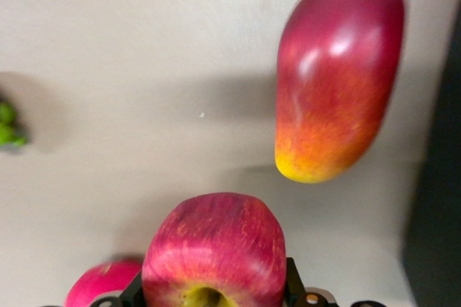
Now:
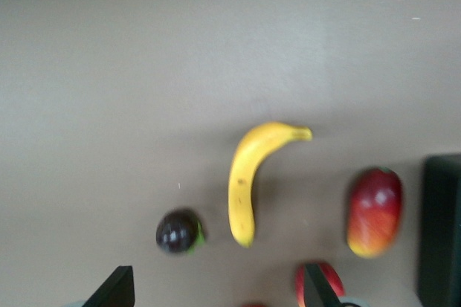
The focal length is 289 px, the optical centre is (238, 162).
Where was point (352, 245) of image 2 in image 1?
[279, 158]
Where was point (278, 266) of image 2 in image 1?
[159, 195]
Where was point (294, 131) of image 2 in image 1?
out of view
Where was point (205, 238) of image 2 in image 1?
[30, 138]
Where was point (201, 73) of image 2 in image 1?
out of view
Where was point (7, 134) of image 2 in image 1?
out of view
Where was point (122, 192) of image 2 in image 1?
out of view
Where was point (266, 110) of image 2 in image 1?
out of view
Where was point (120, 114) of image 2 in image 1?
out of view
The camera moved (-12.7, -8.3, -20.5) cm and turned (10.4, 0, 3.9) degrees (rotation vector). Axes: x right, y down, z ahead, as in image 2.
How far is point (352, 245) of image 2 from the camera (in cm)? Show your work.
Same point in image 1: (279, 158)
Lens distortion: small
Corrected for the turn = (279, 158) rotated by (-10.4, 0, -3.9) degrees = (281, 208)
Parallax in x = 281 - 352 = -71 px
Pixels from centre = 281 - 238 = 43 px
Depth = (focal length * move right - pixels from centre * move ahead) / parallax = (289 * (-12.7) - 43 * (-20.5)) / (-71) = (-3670.3 - (-881.5)) / (-71) = -2788.8 / (-71) = 39.3 cm
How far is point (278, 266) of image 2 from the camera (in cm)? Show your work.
Same point in image 1: (159, 195)
Lens distortion: small
Corrected for the turn = (159, 195) rotated by (-10.4, 0, -3.9) degrees = (160, 255)
Parallax in x = 160 - 278 = -118 px
Pixels from centre = 160 - 238 = -78 px
Depth = (focal length * move right - pixels from centre * move ahead) / parallax = (289 * (-12.7) - (-78) * (-20.5)) / (-118) = (-3670.3 - 1599) / (-118) = -5269.3 / (-118) = 44.7 cm
